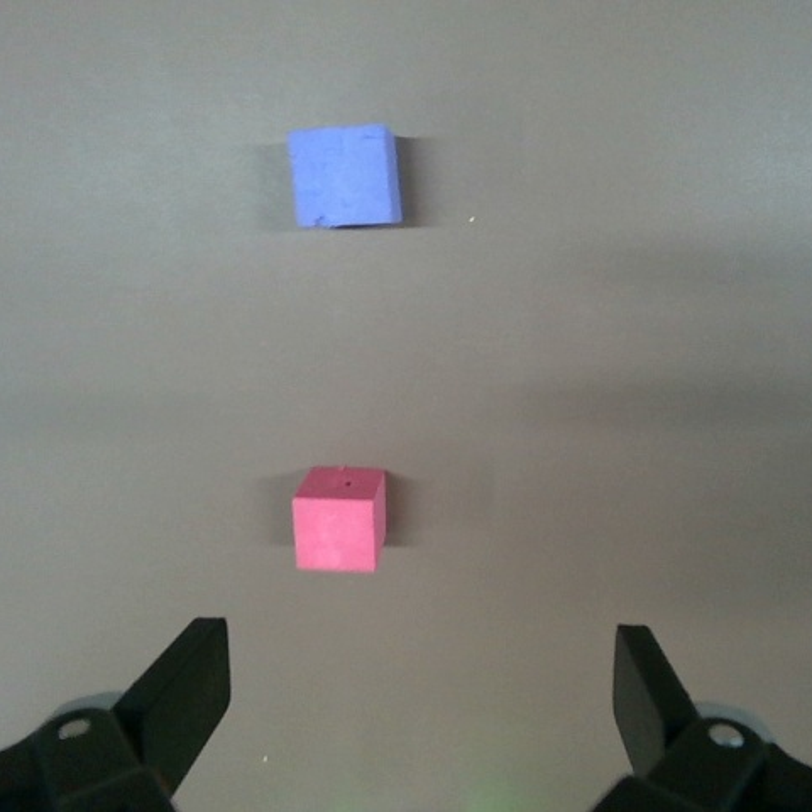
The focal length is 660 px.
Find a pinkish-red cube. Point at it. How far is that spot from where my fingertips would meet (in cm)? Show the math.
Where the fingertips would meet: pixel (422, 661), depth ≈ 16.4 cm
Pinkish-red cube: pixel (337, 518), depth ≈ 48.3 cm
Forward = object depth − fingertip depth = 48.3 − 16.4 = 31.9 cm
Right of the fingertips ≈ -8.3 cm
Down from the fingertips ≈ 1.5 cm
Distance = √(forward² + right² + down²) = √(31.9² + (-8.3)² + 1.5²) = 33.0 cm
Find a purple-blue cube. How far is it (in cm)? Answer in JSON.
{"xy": [344, 173], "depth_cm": 41.1}
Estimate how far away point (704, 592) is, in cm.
55.8
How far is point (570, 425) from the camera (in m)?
0.517
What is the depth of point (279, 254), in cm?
48.3
